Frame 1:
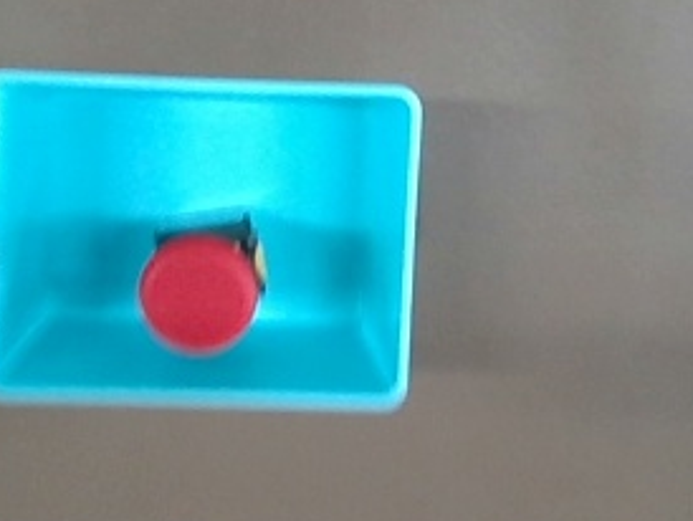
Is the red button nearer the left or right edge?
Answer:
left
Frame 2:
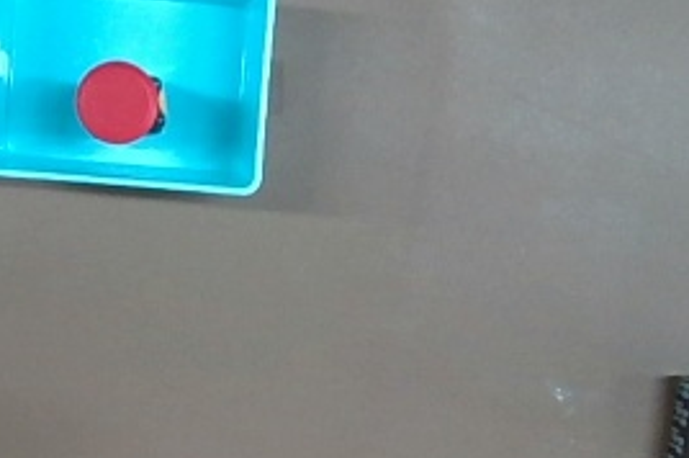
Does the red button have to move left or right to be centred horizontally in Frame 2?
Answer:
right
